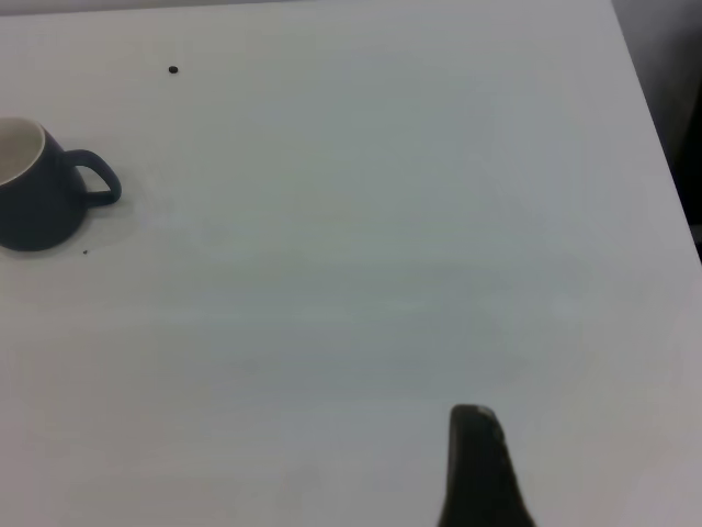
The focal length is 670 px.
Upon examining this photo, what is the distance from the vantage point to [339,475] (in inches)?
18.24

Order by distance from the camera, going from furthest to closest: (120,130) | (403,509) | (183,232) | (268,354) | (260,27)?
(260,27) > (120,130) > (183,232) > (268,354) > (403,509)

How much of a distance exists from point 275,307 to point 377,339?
0.286ft

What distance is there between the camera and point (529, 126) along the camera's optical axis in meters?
0.622

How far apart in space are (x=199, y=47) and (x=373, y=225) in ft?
0.976

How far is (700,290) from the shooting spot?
52.2 centimetres

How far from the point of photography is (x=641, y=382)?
48.5 centimetres

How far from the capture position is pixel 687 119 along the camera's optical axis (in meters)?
0.917

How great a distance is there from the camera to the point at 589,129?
0.616 meters

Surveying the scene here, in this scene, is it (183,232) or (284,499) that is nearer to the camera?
(284,499)

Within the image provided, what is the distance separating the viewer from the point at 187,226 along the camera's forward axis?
58.5cm

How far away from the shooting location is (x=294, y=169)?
613 millimetres

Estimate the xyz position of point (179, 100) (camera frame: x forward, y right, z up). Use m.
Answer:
(0.669, -0.165, 0.168)

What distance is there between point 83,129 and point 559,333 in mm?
480

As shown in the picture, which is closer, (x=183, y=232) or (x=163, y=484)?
(x=163, y=484)

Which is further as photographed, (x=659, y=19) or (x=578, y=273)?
(x=659, y=19)

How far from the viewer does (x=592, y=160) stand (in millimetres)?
596

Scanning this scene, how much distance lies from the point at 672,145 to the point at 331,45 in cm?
54.8

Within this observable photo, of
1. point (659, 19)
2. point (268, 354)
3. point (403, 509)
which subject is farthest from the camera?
point (659, 19)

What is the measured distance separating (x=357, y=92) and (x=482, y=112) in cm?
12.3

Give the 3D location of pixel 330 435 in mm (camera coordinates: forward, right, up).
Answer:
(479, -10, -119)

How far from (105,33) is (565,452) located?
24.47 inches

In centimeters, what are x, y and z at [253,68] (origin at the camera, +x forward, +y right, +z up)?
(68.7, -9.3, 20.6)
